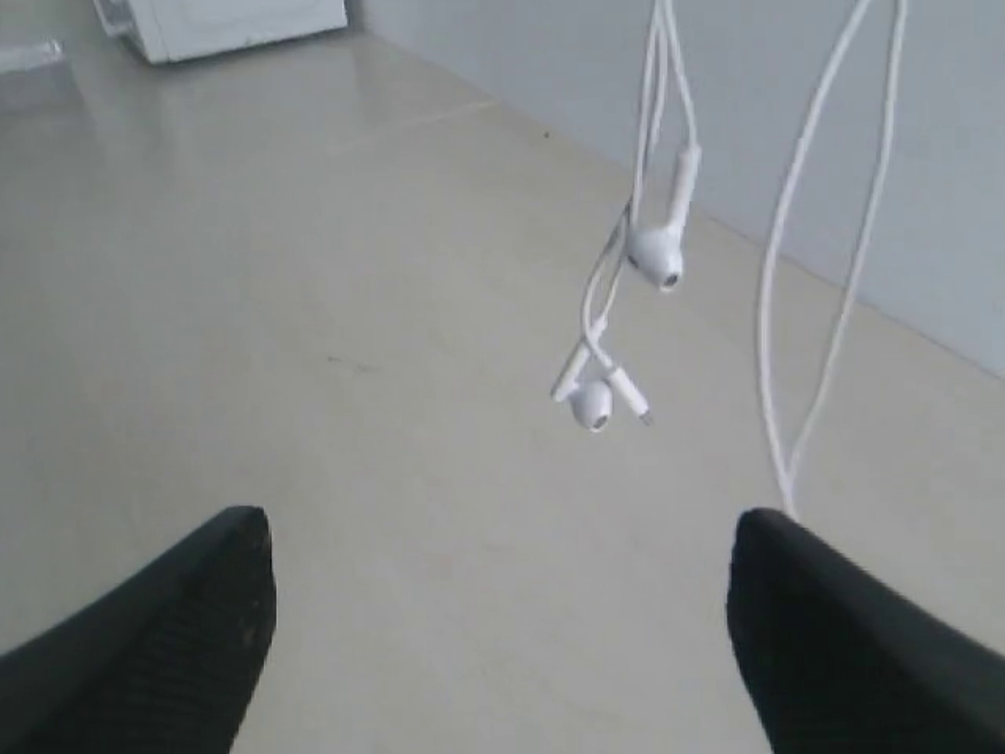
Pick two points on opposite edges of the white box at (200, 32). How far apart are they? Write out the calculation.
Actual span ~ 31.7 cm
Opposite edges: (105, 32), (325, 32)
Span in pixels = 325 - 105 = 220 px
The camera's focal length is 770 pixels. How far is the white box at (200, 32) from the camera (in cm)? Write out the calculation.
Distance from the camera = focal length * actual span / span in pixels = 770 * 31.7 / 220 = 111.0 cm
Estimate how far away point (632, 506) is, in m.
0.443
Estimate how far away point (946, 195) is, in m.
0.502
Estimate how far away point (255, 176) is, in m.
0.808
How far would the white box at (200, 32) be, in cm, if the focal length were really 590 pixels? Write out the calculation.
Distance from the camera = focal length * actual span / span in pixels = 590 * 31.7 / 220 = 85.0 cm
